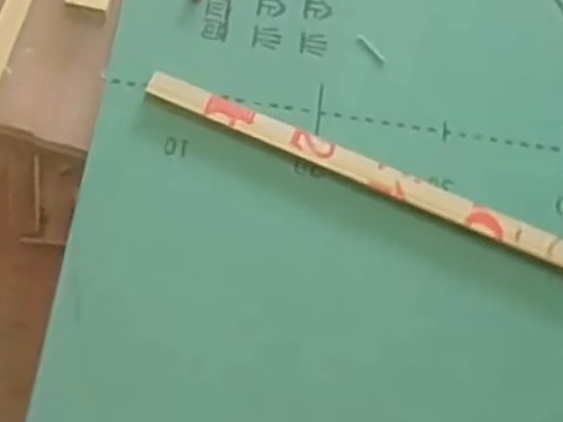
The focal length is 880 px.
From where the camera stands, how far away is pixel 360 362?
71.0cm

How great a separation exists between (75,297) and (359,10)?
0.33m

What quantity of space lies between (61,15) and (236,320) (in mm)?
288

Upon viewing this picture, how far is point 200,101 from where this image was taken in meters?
0.68

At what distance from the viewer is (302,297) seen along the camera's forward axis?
707mm

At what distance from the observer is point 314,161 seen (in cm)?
66.8

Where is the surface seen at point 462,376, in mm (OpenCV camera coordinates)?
(137, 126, 688)

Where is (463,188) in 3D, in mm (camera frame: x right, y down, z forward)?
(139, -18, 682)

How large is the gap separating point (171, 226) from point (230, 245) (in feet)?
0.16

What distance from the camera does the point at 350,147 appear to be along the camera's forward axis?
0.69 meters

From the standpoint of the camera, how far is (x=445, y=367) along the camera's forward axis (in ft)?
2.27

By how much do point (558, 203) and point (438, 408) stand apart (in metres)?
0.18

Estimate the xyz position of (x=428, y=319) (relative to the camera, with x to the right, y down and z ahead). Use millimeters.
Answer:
(113, 83, 693)

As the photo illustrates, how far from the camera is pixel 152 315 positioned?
706 mm

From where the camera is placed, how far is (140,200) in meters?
0.67

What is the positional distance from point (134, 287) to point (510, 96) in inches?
13.31

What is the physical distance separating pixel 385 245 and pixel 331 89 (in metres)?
0.13

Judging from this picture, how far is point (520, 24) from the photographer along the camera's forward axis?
0.74 meters
